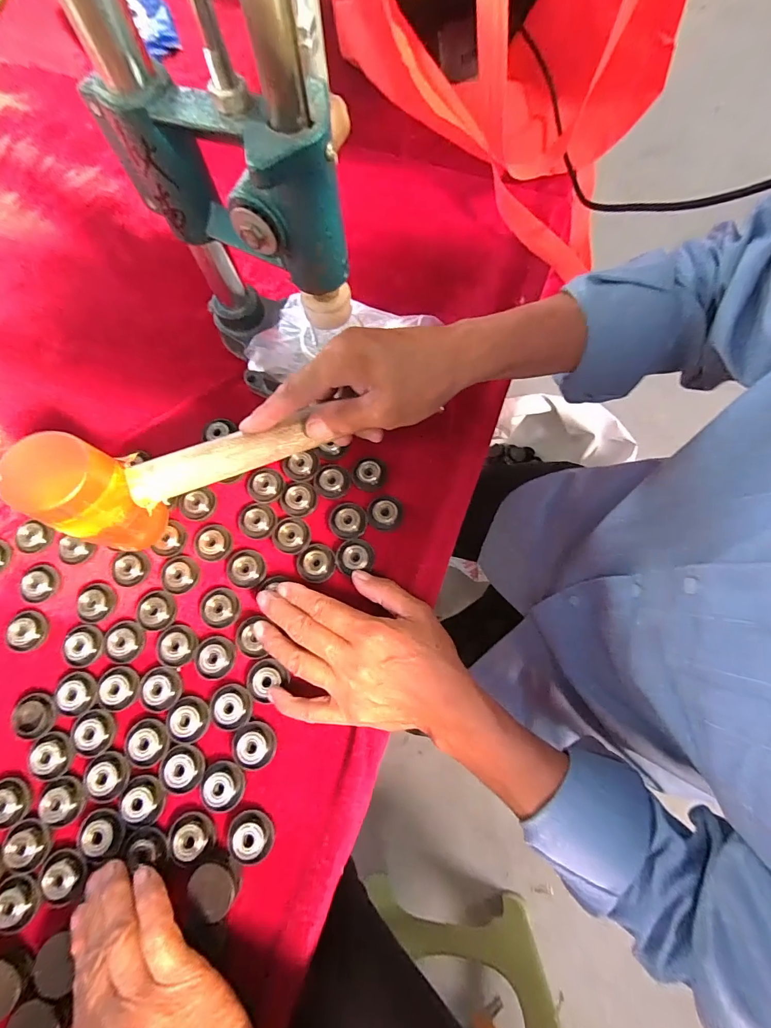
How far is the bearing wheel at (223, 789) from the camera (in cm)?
29.7
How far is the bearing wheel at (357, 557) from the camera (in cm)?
34.6
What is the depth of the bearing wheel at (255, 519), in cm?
35.7
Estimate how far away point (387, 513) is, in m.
0.352
